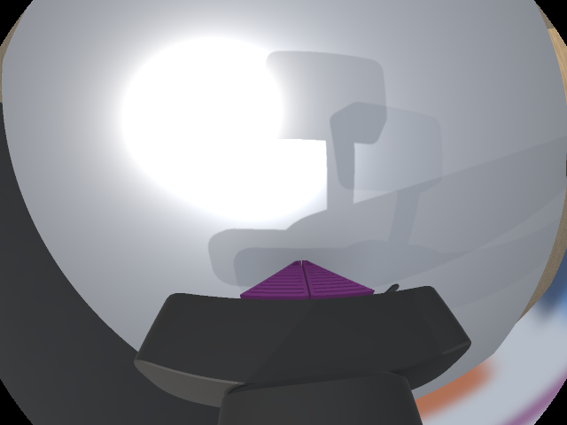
Q1. What's the difference between how far pixel (113, 258) is and how far pixel (466, 179) is from the camera? Give it in centimeters. Round it. Just the number.
A1. 4

Q2. Given pixel (82, 107) and pixel (58, 185), return the one closer to the camera.
A2. pixel (82, 107)

Q3. Is the gap between the camera and pixel (371, 166) smaller than 30 cm?
A3. Yes.

Q4. Compute the depth of pixel (58, 210) in camera coordinates. Give it in centimeters. Round it. Just the number.
A4. 12

Q5. Estimate the distance that separates pixel (466, 179) and pixel (371, 166). Give it in centimeters. Round it. Just the number.
A5. 8

Q6. Next, the distance between pixel (58, 185) and pixel (473, 99). Give it in centimeters. Round it. Just the number.
A6. 36

